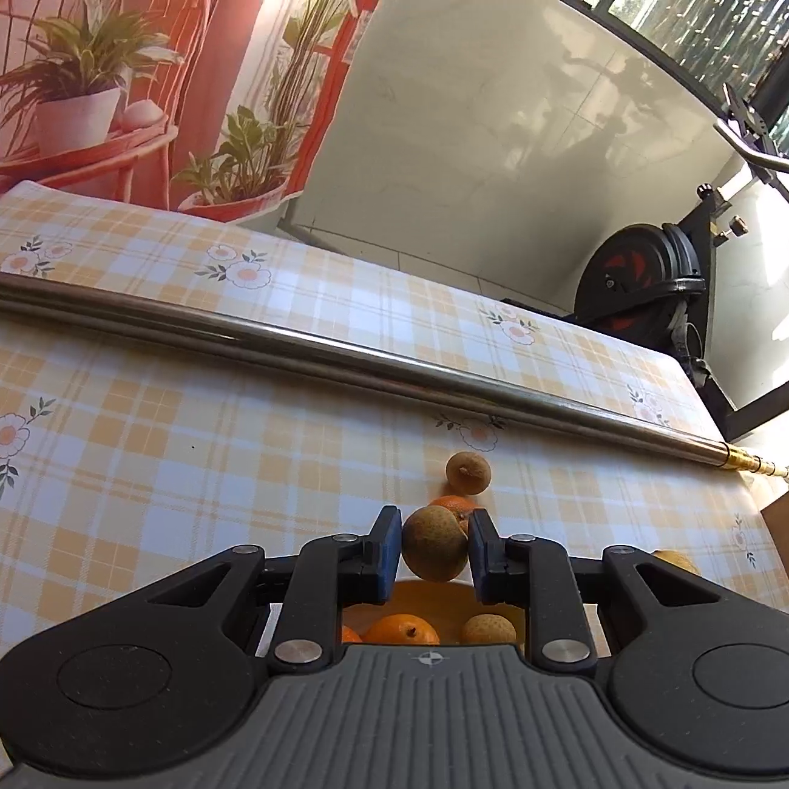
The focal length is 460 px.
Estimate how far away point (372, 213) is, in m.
1.310
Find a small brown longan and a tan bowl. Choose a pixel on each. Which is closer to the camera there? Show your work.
Small brown longan: at (468, 472), depth ≈ 28.0 cm
Tan bowl: at (448, 604), depth ≈ 21.7 cm
Comparison: 21.7 < 28.0
Closer: tan bowl
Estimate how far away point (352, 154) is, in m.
1.147
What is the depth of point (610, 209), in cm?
139.1
